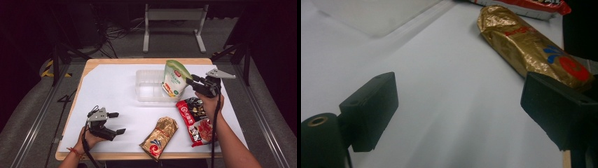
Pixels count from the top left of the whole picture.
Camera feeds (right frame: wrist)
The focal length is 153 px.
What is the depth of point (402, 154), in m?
0.121
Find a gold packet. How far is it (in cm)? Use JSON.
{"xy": [532, 45], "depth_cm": 19.4}
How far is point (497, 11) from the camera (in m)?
0.240
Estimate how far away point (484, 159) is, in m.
0.126
